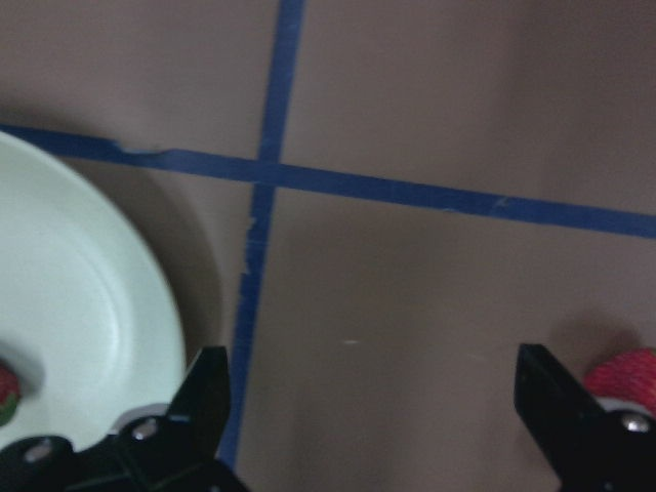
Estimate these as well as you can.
Looking at this photo's reflection in a mirror, which side of the picture is the strawberry at (10, 390) on, left or right?
Answer:
Right.
Which way should the camera turn, right or left, for the strawberry at (10, 390) to leave the frame before whatever is at the centre of the current view does?
Answer:
Right.
